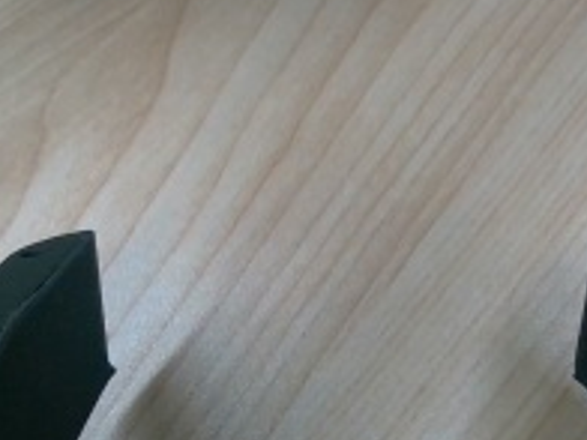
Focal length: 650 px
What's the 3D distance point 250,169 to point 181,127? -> About 1.9cm
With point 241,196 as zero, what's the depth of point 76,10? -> About 2.9cm
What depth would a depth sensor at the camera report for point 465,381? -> About 10.6cm
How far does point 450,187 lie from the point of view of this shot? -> About 12.5cm
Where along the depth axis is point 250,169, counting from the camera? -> About 13.0cm
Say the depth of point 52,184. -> About 13.1cm
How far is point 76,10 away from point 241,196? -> About 6.7cm
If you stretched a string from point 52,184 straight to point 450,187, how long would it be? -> About 7.9cm
